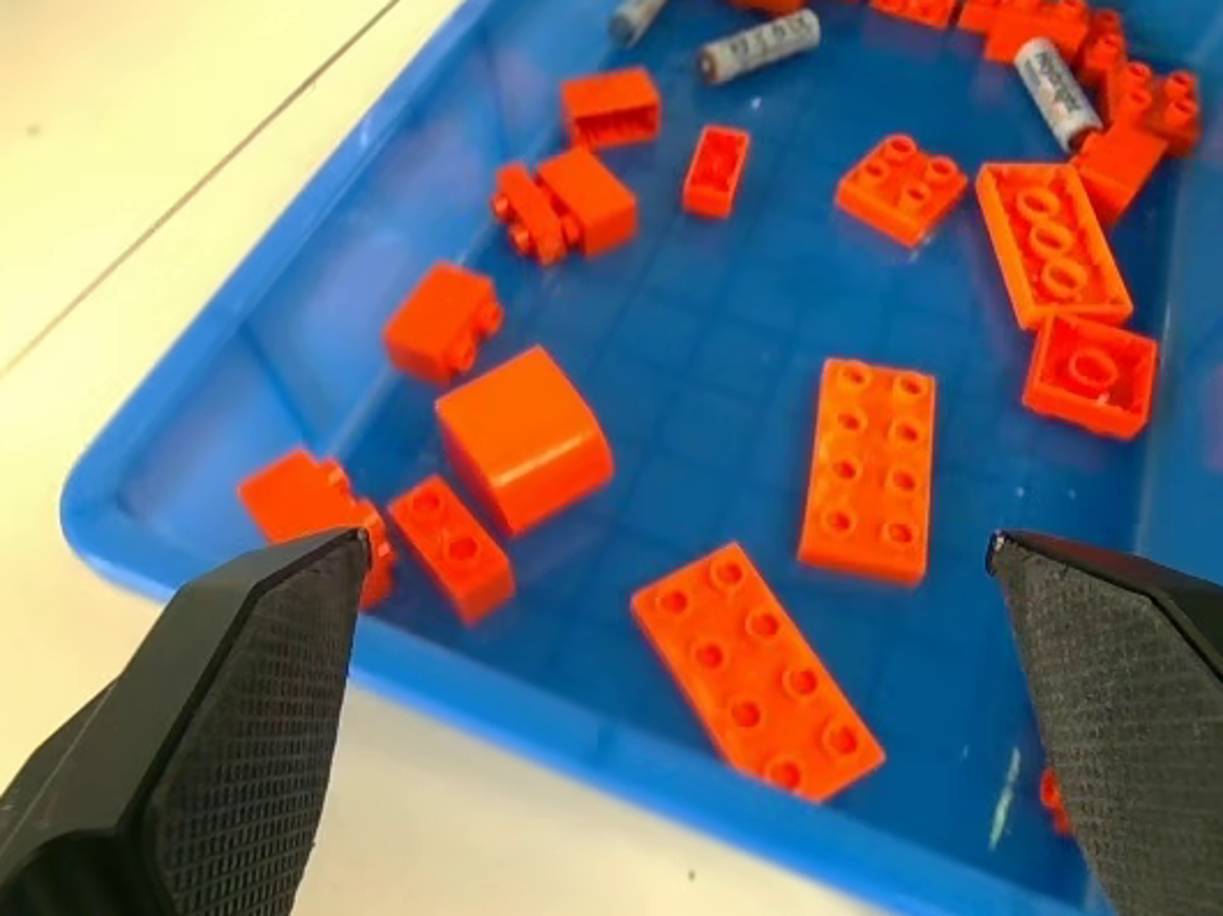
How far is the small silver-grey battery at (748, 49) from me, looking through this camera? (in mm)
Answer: 315 millimeters
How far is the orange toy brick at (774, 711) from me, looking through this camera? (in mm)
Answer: 201 millimeters
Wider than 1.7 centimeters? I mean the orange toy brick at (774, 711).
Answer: yep
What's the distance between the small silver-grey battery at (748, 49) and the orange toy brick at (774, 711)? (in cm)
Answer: 23.3 centimeters
